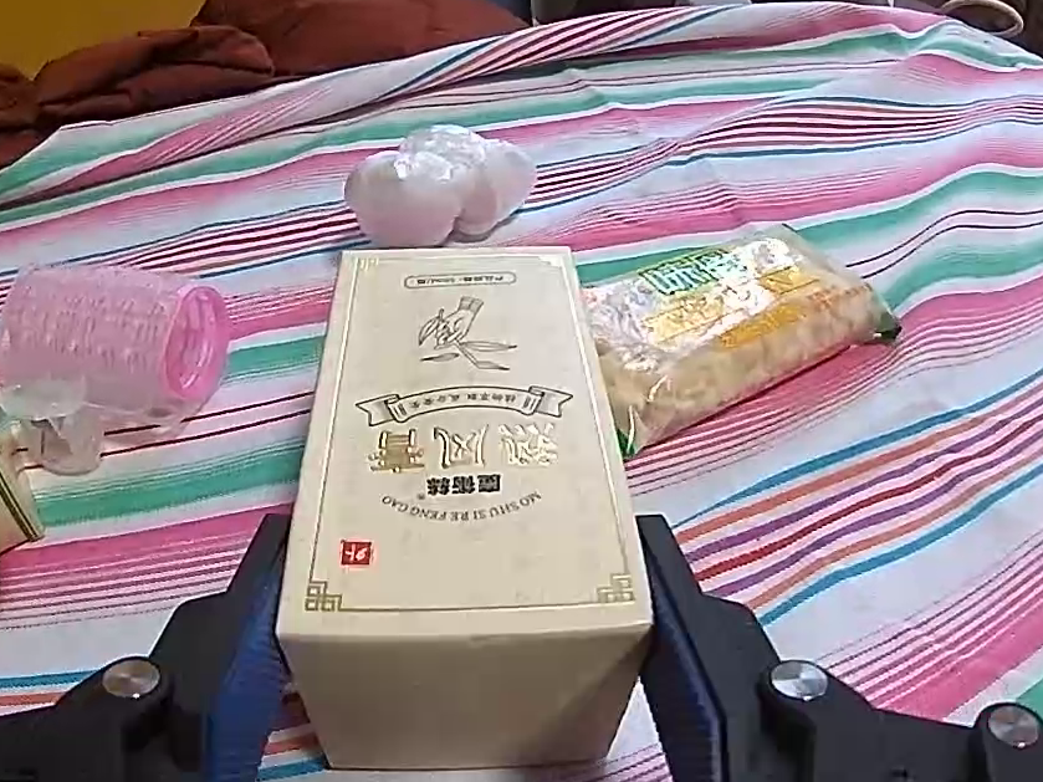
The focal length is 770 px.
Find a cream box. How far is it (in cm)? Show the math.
Location: (468, 505)
Opposite edges: (294, 509), (633, 509)
Apparent size = 633 − 294 = 339 px
True size ≈ 5.1 cm
Depth = focal length × true size / apparent size = 770 × 5.1 / 339 = 11.6 cm
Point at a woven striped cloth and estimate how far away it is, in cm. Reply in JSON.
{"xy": [1039, 356], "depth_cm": 19.6}
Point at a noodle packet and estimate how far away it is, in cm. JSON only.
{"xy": [741, 331], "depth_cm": 18.8}
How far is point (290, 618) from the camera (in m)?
0.10
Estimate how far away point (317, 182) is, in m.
0.30
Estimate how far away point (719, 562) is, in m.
0.15
